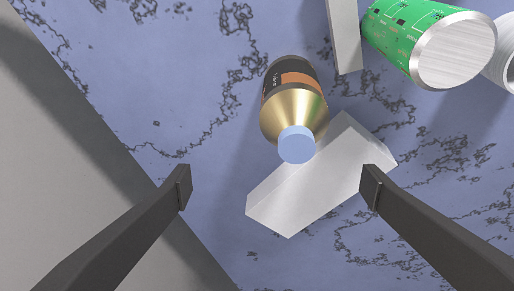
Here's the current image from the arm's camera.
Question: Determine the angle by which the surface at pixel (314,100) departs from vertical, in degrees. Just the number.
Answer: 34

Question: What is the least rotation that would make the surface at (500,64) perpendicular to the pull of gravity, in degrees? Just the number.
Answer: 89

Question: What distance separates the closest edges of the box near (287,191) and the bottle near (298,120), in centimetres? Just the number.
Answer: 4.6

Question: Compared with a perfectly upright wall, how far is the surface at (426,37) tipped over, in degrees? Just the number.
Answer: 46

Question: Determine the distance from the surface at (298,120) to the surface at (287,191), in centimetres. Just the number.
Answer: 18.5

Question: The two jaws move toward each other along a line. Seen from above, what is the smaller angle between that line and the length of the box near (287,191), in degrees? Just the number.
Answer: 52

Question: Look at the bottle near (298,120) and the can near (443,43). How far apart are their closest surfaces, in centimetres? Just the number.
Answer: 6.2

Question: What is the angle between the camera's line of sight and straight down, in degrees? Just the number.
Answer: 35

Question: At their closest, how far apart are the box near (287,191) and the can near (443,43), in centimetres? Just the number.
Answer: 8.4

